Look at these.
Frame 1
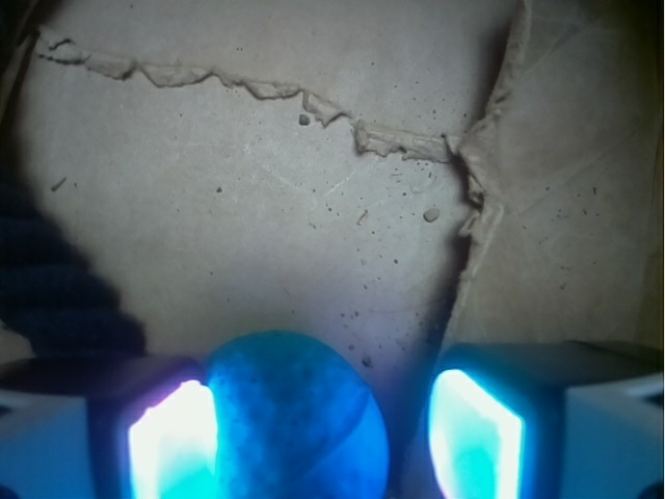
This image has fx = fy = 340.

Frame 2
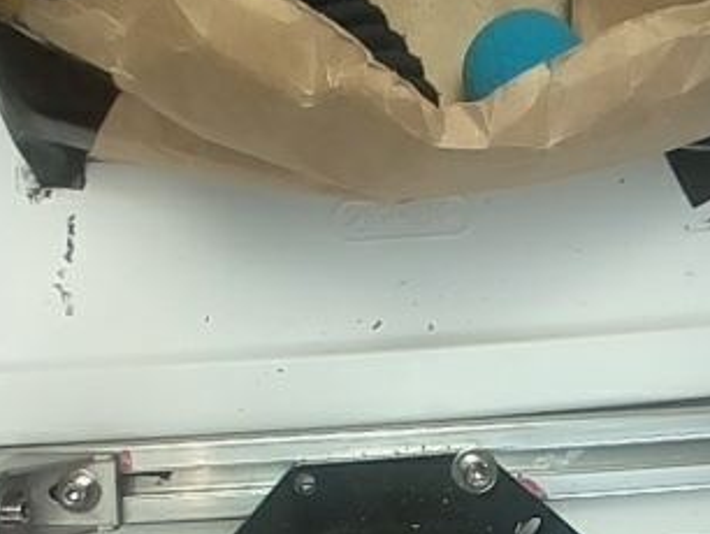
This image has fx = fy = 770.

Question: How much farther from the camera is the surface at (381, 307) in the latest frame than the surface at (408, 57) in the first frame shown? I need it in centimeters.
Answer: 21 cm

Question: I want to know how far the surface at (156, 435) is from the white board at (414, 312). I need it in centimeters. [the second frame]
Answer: 11 cm

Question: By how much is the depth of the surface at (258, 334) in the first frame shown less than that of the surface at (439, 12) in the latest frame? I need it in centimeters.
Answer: 23 cm

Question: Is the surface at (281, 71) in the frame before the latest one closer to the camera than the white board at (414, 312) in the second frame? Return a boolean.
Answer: true

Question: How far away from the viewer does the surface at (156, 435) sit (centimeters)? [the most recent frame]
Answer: 28 cm

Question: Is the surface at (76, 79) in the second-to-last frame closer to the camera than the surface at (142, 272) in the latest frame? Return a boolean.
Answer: true

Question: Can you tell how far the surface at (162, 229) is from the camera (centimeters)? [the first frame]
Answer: 7 cm

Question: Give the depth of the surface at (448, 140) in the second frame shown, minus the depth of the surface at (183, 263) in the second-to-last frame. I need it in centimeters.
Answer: 10 cm

